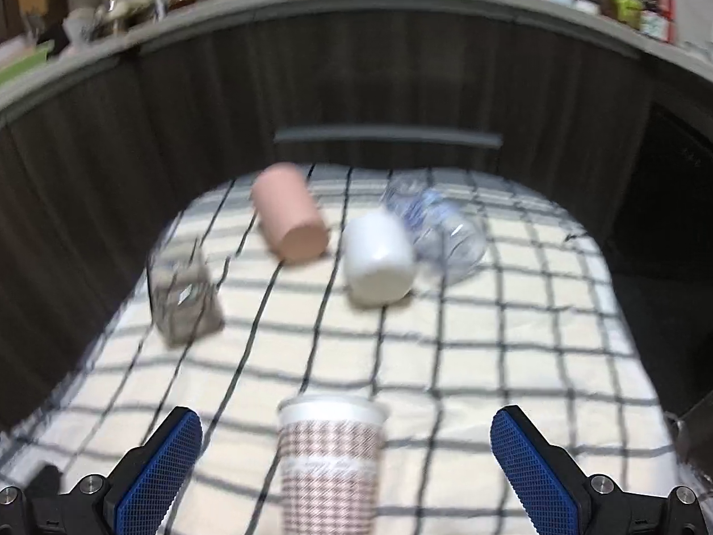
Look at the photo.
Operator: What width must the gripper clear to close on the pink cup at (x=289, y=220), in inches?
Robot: 2.7
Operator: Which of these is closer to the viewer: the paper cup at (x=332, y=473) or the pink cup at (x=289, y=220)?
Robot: paper cup
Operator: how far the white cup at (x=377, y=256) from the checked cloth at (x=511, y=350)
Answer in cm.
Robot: 14.7
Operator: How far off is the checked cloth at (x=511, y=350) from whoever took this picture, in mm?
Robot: 289
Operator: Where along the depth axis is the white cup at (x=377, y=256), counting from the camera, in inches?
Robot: 11.7
